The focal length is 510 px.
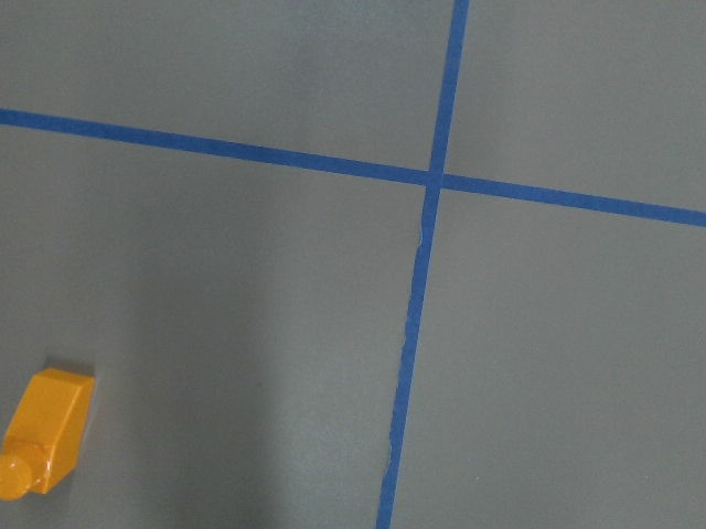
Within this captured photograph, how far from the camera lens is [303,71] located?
13.25 inches

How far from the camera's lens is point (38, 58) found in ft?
1.069

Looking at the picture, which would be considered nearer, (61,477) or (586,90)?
(61,477)

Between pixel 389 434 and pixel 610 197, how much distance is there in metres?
0.224

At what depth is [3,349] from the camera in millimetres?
333

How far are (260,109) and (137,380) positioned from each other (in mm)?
198

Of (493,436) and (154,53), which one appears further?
(493,436)

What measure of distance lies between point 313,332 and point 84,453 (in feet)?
0.567

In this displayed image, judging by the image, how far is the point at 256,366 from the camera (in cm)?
34.4

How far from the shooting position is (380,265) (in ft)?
1.134

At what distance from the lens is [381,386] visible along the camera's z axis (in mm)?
350

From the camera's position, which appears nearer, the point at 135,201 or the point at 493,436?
the point at 135,201

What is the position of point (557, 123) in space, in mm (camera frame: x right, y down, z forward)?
(139, -95, 348)

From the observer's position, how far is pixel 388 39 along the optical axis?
0.339m

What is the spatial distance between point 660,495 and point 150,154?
428 mm

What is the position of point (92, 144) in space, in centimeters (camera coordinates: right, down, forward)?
(-17.0, -7.7, 33.1)

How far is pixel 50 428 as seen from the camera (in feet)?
1.003

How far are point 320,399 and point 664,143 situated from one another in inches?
11.68

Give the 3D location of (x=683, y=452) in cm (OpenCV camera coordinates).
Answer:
(23.7, 13.7, 36.6)

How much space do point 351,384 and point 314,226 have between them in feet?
0.362

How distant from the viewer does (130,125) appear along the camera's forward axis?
1.088 ft
